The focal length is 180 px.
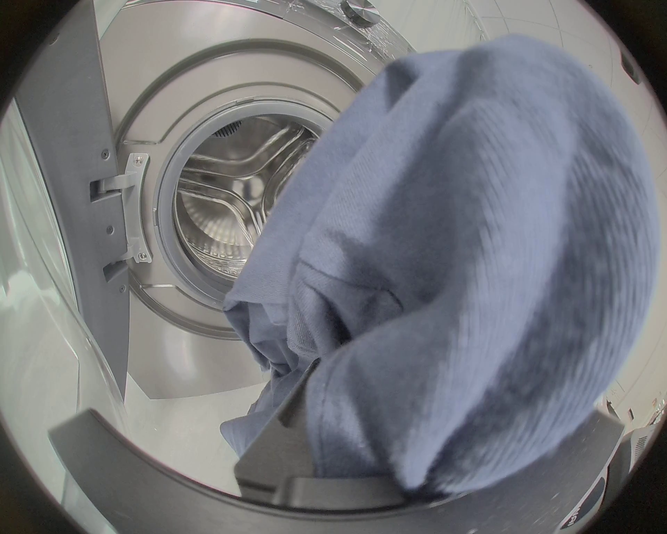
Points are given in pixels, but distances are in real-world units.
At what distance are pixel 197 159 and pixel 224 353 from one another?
1.499 feet

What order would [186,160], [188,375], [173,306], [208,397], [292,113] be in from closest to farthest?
[186,160], [292,113], [173,306], [188,375], [208,397]

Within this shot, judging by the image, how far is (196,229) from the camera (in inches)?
16.38

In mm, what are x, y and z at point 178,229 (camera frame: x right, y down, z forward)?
(-223, -53, 208)

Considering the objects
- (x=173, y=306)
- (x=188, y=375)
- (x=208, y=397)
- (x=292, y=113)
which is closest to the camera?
(x=292, y=113)

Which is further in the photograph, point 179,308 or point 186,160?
point 179,308

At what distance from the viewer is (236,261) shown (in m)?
0.512

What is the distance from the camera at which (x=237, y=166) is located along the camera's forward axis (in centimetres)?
39.6

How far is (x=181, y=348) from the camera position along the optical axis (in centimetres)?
24.3

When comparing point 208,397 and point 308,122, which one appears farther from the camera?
point 208,397

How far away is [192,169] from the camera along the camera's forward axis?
1.133 ft

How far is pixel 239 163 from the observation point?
0.395m

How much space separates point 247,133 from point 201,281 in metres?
0.390

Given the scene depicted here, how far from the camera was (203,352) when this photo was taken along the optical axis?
0.274m

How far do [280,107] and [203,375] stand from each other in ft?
1.629

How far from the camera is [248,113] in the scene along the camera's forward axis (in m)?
0.151

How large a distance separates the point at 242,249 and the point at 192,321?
0.323 metres

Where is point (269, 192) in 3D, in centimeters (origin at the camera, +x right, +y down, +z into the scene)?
(-18.0, -21.1, 47.4)

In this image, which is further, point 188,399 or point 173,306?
point 188,399

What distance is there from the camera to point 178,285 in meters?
0.206

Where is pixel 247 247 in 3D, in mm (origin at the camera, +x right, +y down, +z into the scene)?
(-270, -61, 536)

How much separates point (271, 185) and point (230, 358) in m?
0.448

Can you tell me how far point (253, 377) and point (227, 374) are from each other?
0.077m
